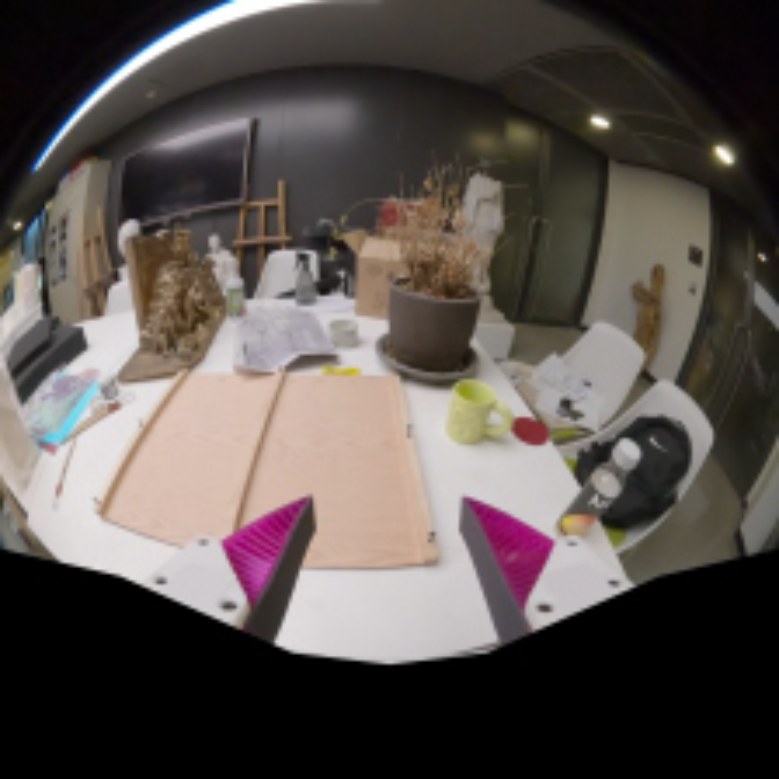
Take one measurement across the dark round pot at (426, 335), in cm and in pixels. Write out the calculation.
True size ≈ 18.7 cm
Opposite edges: (391, 323), (470, 337)
Size in pixels = sqrt((470 - 391)^2 + (337 - 323)^2) = 80 px
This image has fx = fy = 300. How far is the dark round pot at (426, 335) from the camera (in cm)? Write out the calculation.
Distance from the camera = focal length * true size / size in pixels = 300 * 18.7 / 80 = 70.1 cm
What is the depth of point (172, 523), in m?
0.329
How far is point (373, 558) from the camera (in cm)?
35.0
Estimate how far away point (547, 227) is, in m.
2.762
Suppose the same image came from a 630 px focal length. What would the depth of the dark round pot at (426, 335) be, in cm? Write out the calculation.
Distance from the camera = focal length * true size / size in pixels = 630 * 18.7 / 80 = 147.3 cm
